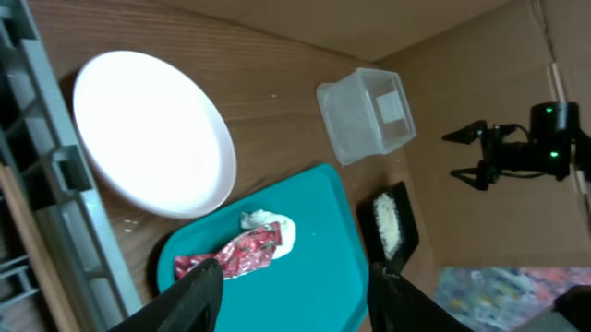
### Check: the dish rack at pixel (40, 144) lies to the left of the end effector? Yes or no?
yes

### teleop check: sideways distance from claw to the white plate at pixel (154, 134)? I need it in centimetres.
left: 15.8 cm

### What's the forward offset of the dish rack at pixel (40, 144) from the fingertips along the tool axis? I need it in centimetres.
about 11.2 cm

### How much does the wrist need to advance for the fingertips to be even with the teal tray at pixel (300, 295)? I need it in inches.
about 10.0 in

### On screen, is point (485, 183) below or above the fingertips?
above

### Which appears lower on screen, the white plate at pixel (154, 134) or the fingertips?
the fingertips

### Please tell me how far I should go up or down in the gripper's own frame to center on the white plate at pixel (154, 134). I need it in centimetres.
down: 4.2 cm

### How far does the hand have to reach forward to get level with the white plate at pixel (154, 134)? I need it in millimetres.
about 244 mm

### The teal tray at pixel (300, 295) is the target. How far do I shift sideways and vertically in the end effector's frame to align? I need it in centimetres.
right: 0.6 cm; down: 30.6 cm

